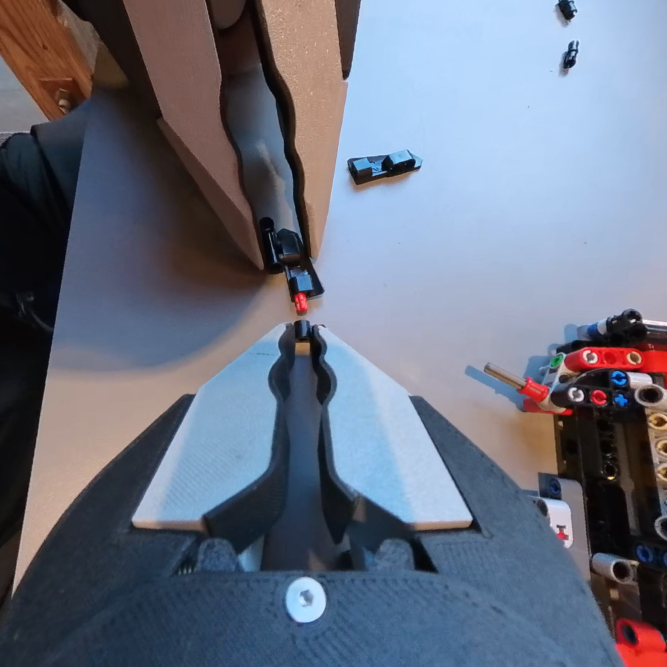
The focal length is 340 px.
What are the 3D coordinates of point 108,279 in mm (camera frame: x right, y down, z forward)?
(-108, -25, 157)

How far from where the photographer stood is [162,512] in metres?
0.06

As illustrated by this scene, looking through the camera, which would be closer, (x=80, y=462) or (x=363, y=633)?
(x=363, y=633)

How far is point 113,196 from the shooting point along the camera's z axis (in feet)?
0.56

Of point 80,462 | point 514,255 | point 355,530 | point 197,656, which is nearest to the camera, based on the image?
point 197,656

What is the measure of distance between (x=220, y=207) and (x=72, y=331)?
0.09m

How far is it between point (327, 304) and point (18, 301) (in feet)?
0.60

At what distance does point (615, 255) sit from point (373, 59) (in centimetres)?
17.1

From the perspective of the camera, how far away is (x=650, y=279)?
0.18 metres

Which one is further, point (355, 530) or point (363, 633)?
point (355, 530)

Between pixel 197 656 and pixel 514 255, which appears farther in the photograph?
pixel 514 255

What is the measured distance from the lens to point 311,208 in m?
0.15

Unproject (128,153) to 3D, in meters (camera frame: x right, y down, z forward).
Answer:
(-0.110, -0.094, 0.182)

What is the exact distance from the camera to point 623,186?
0.20 meters

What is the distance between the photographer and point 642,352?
139mm

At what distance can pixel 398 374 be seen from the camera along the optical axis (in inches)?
6.10

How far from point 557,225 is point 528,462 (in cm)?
12.0

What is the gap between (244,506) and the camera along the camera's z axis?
0.06 m

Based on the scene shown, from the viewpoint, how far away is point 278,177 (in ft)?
0.61

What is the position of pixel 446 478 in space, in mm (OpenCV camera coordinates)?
(23, 31, 73)

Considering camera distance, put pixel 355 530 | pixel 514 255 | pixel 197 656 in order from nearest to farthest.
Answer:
pixel 197 656 < pixel 355 530 < pixel 514 255

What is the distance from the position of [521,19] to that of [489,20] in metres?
0.02
